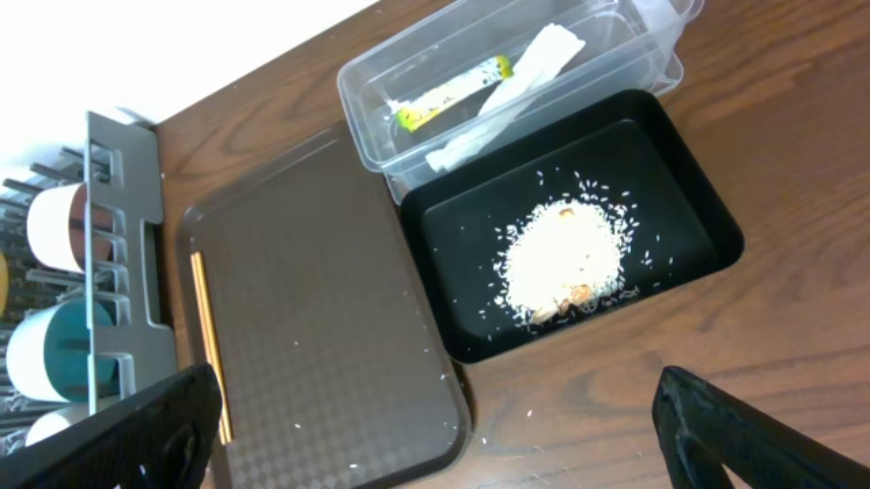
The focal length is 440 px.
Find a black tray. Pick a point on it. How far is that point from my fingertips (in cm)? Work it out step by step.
Where the fingertips would meet: at (429, 404), depth: about 9.5 cm
Black tray: at (615, 143), depth: about 44.5 cm
Forward = object depth - fingertip depth = 44.5 - 9.5 = 35.0 cm
Right of the fingertips: about 18.7 cm
Down from the fingertips: about -13.5 cm
Total distance = sqrt(forward^2 + right^2 + down^2) = sqrt(35.0^2 + 18.7^2 + (-13.5)^2) = 41.9 cm
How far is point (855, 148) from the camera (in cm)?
38.0
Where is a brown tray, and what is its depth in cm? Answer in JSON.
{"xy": [351, 419], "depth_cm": 46.0}
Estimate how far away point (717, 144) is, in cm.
41.6
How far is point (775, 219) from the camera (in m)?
0.385
